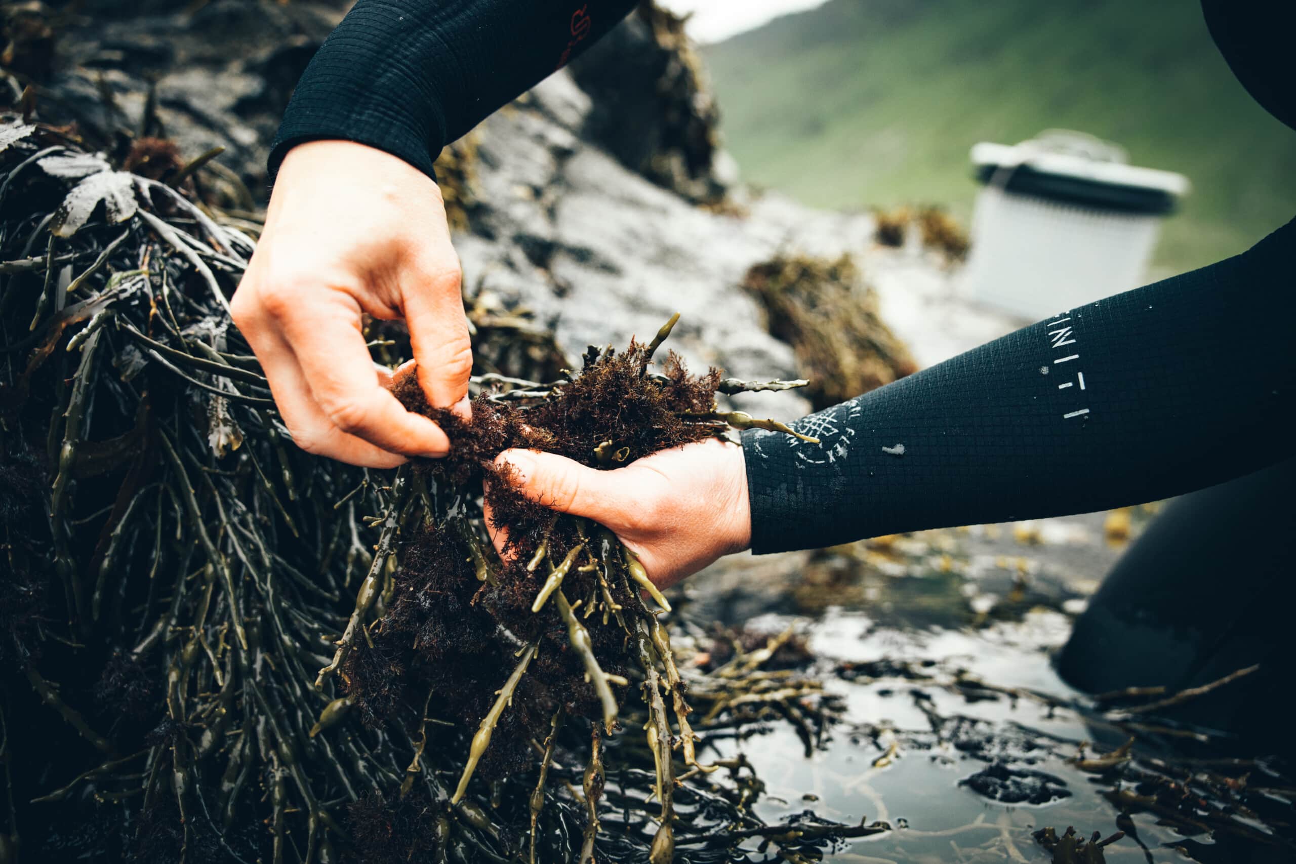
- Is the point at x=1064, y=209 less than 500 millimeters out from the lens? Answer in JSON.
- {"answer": false}
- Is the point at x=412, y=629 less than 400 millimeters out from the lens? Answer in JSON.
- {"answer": true}
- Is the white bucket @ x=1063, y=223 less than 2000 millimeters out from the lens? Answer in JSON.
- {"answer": true}
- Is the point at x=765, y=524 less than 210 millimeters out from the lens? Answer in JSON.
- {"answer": false}
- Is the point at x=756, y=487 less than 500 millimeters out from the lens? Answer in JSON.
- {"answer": true}
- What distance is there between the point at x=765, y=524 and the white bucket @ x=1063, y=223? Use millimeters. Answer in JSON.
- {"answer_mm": 991}
